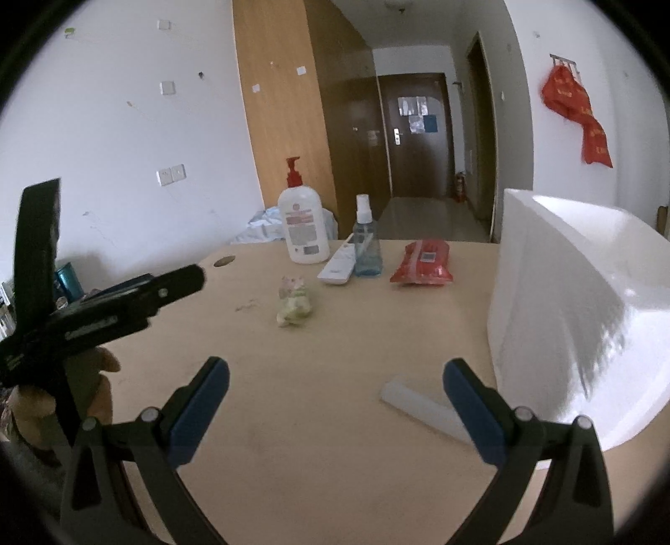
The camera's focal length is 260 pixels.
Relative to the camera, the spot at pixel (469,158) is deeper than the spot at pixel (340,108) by 1.15 m.
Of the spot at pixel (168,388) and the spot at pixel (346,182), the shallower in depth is the spot at pixel (168,388).
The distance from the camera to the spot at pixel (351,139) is 1.87 m.
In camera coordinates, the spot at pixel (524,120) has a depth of 0.95 m.
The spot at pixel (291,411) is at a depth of 0.21 m.
